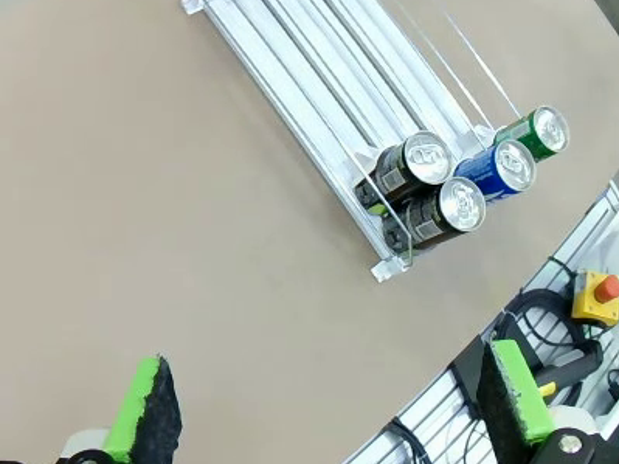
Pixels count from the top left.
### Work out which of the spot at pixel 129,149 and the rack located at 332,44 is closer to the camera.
spot at pixel 129,149

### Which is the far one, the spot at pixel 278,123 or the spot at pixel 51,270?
spot at pixel 278,123

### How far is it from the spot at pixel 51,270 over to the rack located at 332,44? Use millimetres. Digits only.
402

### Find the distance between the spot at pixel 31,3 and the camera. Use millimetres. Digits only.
519

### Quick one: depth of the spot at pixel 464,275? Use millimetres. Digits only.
640

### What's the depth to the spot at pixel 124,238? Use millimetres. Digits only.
511

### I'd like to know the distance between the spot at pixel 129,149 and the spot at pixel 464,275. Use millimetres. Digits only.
397

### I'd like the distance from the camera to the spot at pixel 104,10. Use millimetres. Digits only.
548

